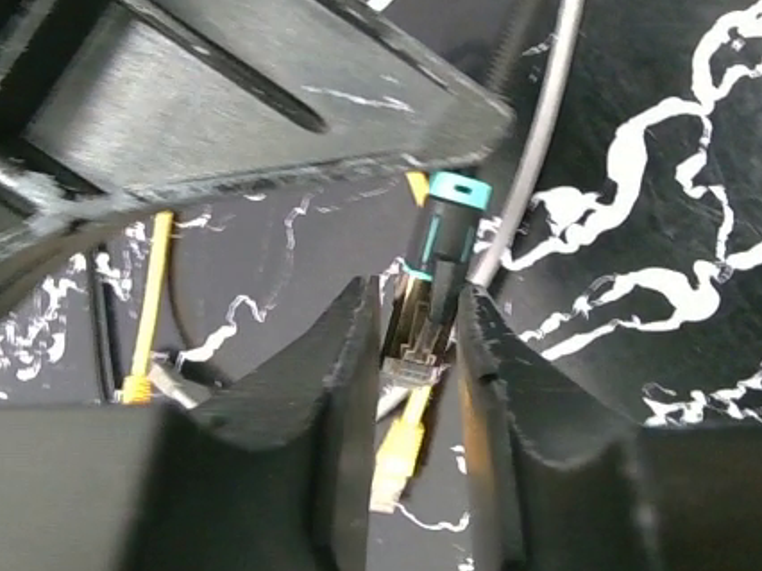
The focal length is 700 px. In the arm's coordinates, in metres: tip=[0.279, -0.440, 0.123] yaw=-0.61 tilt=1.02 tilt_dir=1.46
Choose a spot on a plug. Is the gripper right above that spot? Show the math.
Plug: pixel (431, 258)
Spot straight below the gripper: (616, 269)
Offset right in the picture ~ 0.010 m (as if seen from straight overhead; perspective puts the point's pixel left of the landing spot)
Offset up in the picture ~ 0.010 m
Picture right, in the arm's axes = (cos(yaw), sin(yaw)) = (cos(-0.61), sin(-0.61)) = (0.820, -0.573)
Picture up, in the arm's axes = (-sin(yaw), cos(yaw)) = (0.573, 0.820)
Move = offset right * picture right + offset up * picture up = 0.010 * (0.820, -0.573) + 0.010 * (0.573, 0.820) = (0.014, 0.002) m
New position = tip + move = (0.279, -0.440) + (0.014, 0.002) = (0.293, -0.438) m
Length of the move = sqrt(0.014**2 + 0.002**2) = 0.014 m
Lined up (within 0.02 m)? 0.014 < 0.02, so yes
